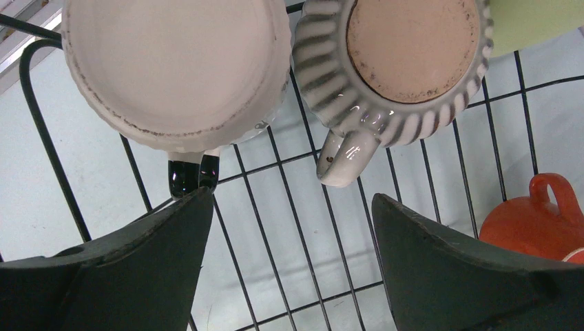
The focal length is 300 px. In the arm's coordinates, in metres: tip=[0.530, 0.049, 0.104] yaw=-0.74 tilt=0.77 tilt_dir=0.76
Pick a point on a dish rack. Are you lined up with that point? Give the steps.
Dish rack: at (51, 37)
Going straight down, the gripper lands at: (284, 178)
Offset right in the picture ≈ -0.109 m
Offset up in the picture ≈ 0.078 m
Picture right, in the arm's axes = (cos(yaw), sin(yaw)) = (cos(-0.74), sin(-0.74)) = (0.738, -0.674)
Picture up, in the arm's axes = (-sin(yaw), cos(yaw)) = (0.674, 0.738)
Move = offset right × picture right + offset up × picture up = -0.109 × (0.738, -0.674) + 0.078 × (0.674, 0.738) = (-0.028, 0.131) m
Goal = tip + move = (0.530, 0.049) + (-0.028, 0.131) = (0.502, 0.180) m
Length of the move = √((-0.028)² + 0.131²) = 0.134 m
Lined up (within 0.02 m)? 0.134 ≥ 0.02, so no
